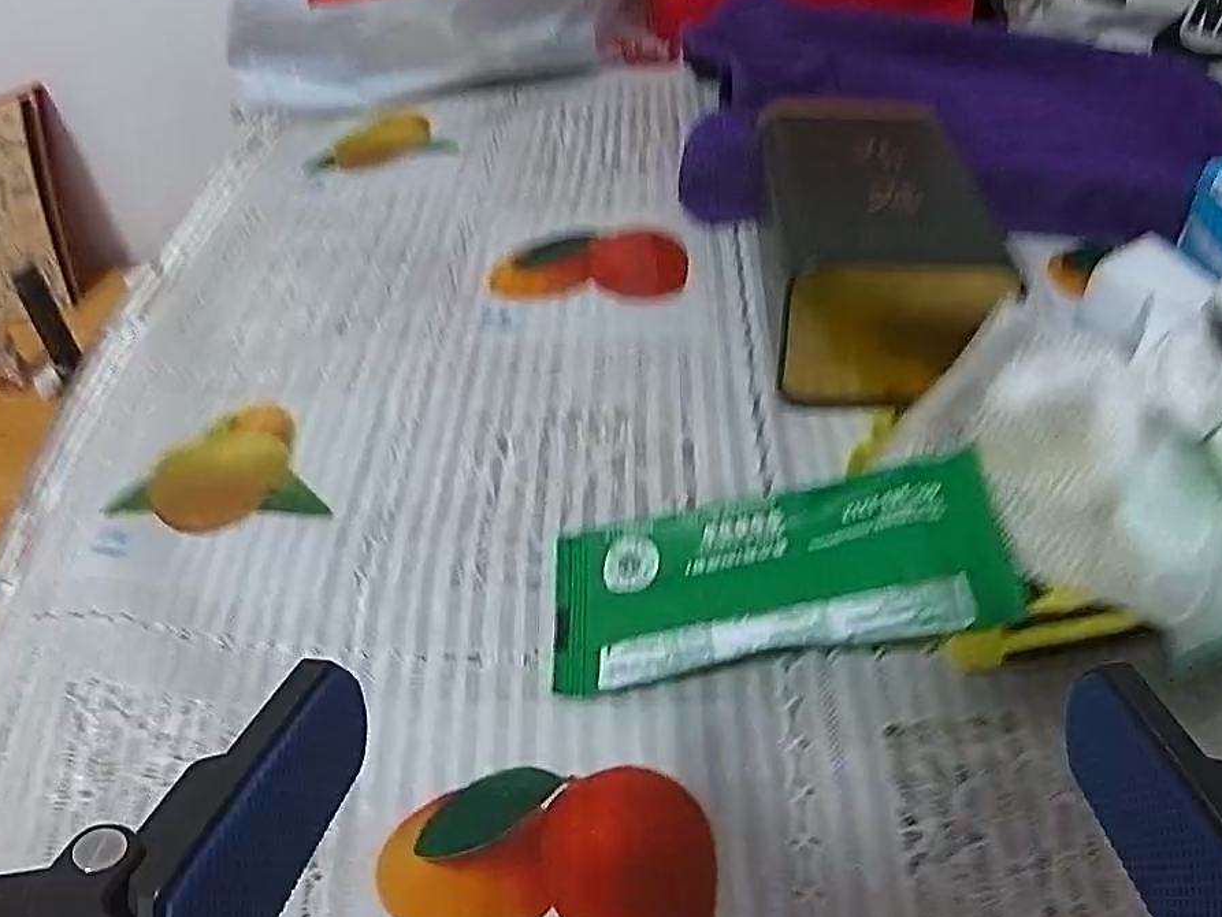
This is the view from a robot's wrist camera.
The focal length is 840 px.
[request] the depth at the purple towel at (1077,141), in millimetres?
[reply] 454 mm
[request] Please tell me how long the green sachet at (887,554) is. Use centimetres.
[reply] 12.4 cm
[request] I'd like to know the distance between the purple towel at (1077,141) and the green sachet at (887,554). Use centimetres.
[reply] 35.7 cm
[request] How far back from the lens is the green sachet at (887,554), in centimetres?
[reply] 21.9 cm
